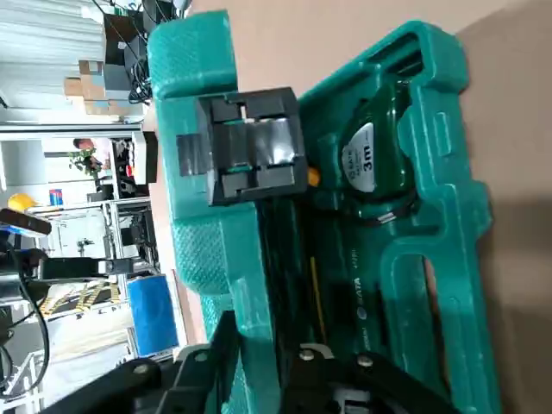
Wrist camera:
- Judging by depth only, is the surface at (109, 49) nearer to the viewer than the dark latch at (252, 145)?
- no
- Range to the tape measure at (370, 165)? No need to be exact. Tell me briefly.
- It's roughly 21 centimeters from the lens.
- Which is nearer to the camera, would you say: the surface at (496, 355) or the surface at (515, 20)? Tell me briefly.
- It's the surface at (515, 20).
